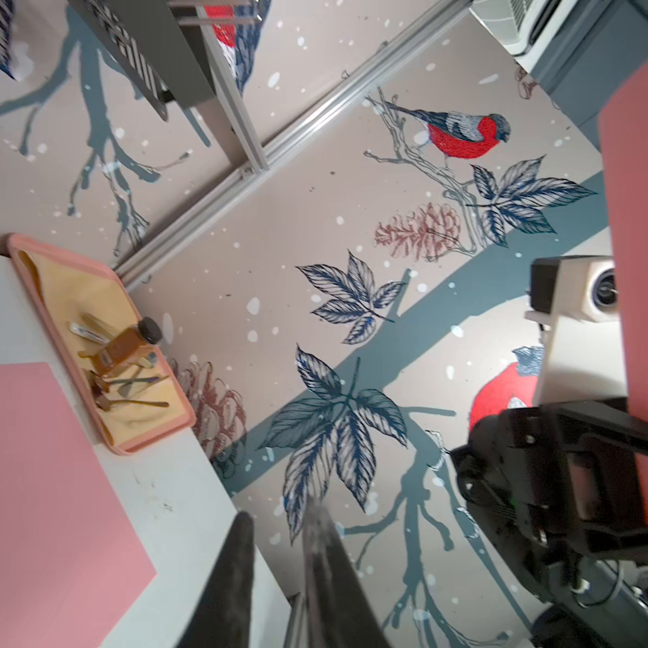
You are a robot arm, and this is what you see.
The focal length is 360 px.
you're the gripper. is the paper at pixel (31,552) less than 20 centimetres from your fingertips? (Y/N)
=> N.
